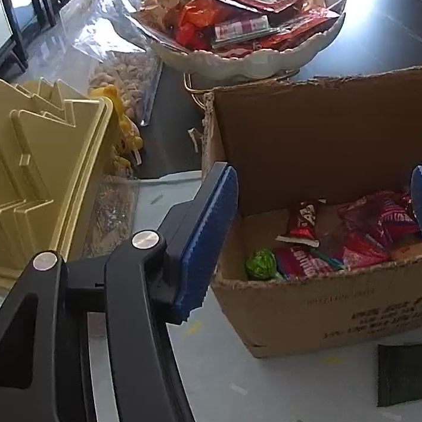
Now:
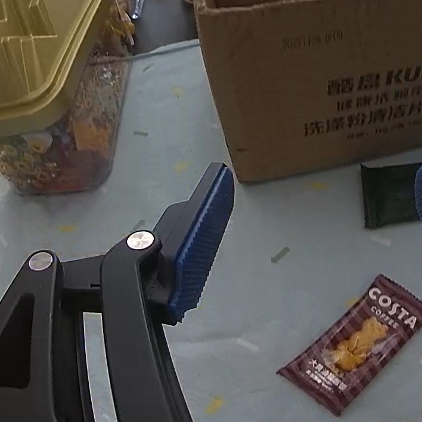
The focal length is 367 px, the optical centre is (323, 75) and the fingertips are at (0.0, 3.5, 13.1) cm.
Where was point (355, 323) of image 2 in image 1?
out of view
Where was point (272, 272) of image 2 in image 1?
out of view
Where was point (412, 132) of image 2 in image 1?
out of view
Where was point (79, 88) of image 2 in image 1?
[84, 250]
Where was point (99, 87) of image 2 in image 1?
[103, 236]
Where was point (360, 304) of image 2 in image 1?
out of view
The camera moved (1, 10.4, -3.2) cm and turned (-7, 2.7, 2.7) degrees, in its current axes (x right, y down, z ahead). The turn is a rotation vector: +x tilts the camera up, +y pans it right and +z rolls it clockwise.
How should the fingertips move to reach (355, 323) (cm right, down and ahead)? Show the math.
Same point in image 1: out of view, so can't triangulate
Estimated depth ~ 18.5 cm
Right of the camera ~ 1.9 cm
Down from the camera ~ 15.0 cm
Offset = (right, down, depth) - fingertips = (1.9, 15.0, 18.5) - (0.0, 3.5, 13.1) = (1.9, 11.5, 5.4) cm
Would closing now pinch that exact spot? no
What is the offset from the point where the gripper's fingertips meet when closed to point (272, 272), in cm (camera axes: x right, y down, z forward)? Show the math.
Same point in image 1: out of view, so can't triangulate
Estimated depth ~ 21.8 cm
Right of the camera ~ -3.5 cm
Down from the camera ~ 13.1 cm
Offset = (right, down, depth) - fingertips = (-3.5, 13.1, 21.8) - (0.0, 3.5, 13.1) = (-3.5, 9.6, 8.7) cm
Would closing now pinch that exact spot? no
